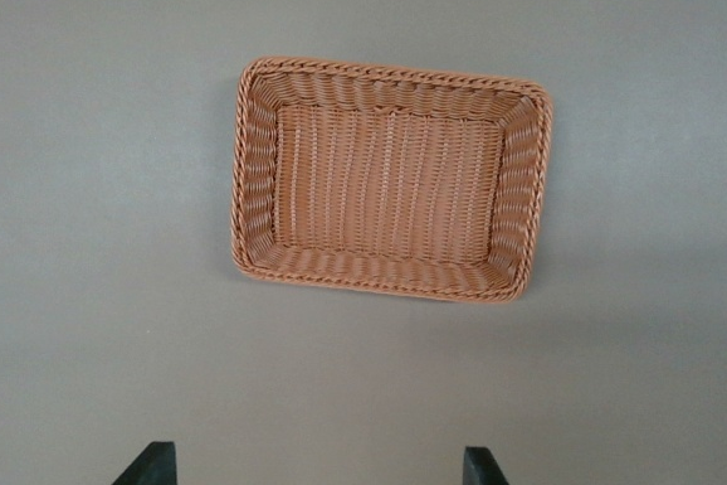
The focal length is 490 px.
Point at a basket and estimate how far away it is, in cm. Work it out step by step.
Position in the image: (388, 179)
Opposite edges: (235, 165), (542, 195)
Size in the image = √((542 − 235)² + (195 − 165)²) = 308 px
True size ≈ 34.3 cm
Distance = focal length × true size ÷ size in the image = 490 × 34.3 ÷ 308 = 54.6 cm
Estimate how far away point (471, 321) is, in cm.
62.7
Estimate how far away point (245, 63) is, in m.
0.580
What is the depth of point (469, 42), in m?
0.567
